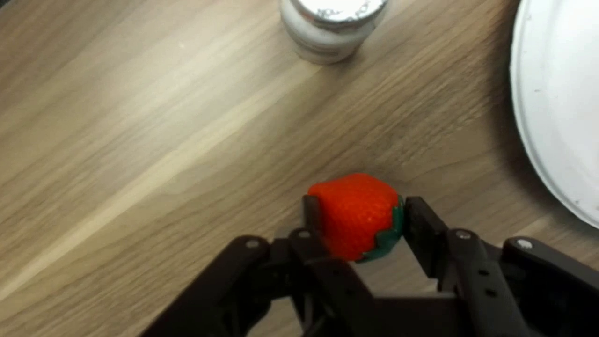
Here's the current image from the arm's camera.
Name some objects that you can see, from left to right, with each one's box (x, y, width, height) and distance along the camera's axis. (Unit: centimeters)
white bottle: [280, 0, 107, 64]; 12.6 cm
white plate: [511, 0, 88, 228]; 19.2 cm

